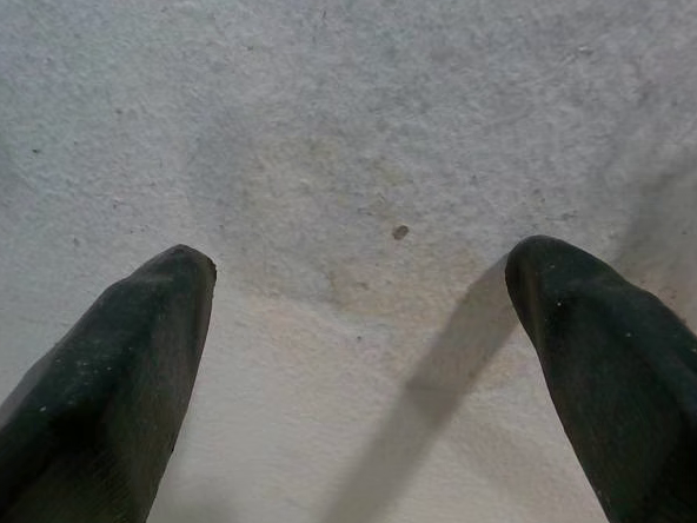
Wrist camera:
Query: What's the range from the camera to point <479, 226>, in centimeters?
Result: around 10.2 centimeters
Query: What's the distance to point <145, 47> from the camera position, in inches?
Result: around 3.8 inches
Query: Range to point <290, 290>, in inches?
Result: around 5.0 inches
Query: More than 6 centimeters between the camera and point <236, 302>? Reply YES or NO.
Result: YES
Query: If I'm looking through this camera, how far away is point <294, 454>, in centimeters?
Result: around 17.9 centimeters
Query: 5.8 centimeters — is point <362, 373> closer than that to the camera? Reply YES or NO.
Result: NO
